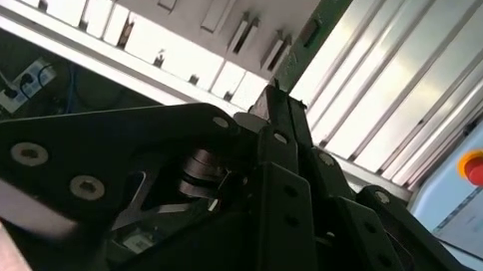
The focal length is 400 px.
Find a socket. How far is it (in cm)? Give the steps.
Position in the image: (10, 105)
Edges: (17, 76), (33, 94)
Span in the image = √((33 - 17)² + (94 - 76)²) = 24 px
Real span ≈ 7.7 cm
Depth = focal length · real span / span in the image = 400 · 7.7 / 24 = 128.3 cm
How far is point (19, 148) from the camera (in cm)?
7.4
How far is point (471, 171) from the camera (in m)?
0.397
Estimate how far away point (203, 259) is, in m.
0.074
